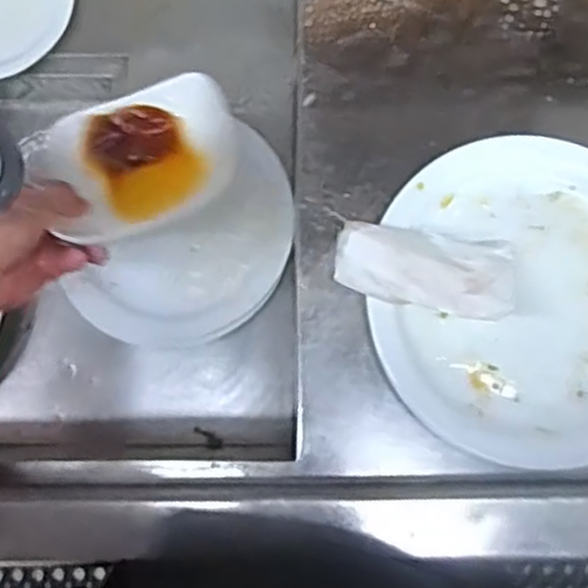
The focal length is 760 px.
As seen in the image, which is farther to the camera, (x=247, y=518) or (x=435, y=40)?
(x=435, y=40)

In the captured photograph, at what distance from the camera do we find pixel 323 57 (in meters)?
0.596

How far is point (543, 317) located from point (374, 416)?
143 mm

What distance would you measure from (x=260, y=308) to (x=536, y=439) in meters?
0.298

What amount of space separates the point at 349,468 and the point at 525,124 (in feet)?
0.983

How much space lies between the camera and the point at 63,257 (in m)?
0.557

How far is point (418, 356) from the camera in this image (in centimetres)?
55.0

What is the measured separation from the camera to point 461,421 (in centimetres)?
54.2

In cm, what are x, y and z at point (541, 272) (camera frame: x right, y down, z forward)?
(18.2, -1.7, 56.5)

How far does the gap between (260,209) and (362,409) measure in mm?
256

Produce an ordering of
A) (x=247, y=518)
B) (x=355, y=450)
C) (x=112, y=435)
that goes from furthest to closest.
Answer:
(x=112, y=435) > (x=355, y=450) > (x=247, y=518)

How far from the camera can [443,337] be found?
0.559 meters

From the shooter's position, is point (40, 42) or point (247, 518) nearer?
point (247, 518)

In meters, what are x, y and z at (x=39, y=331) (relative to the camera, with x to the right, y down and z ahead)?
(-0.256, 0.036, 0.781)

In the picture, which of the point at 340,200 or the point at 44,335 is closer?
the point at 340,200

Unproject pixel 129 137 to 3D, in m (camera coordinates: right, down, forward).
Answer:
(-0.139, -0.133, 0.633)

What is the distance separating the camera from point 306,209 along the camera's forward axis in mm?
578

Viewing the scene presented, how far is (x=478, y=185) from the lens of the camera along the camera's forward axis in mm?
562

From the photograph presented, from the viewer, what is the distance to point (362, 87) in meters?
0.597

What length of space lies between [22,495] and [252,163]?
14.59 inches

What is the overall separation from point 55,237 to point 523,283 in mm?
345

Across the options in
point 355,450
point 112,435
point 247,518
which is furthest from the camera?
point 112,435

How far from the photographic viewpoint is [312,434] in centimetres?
56.3
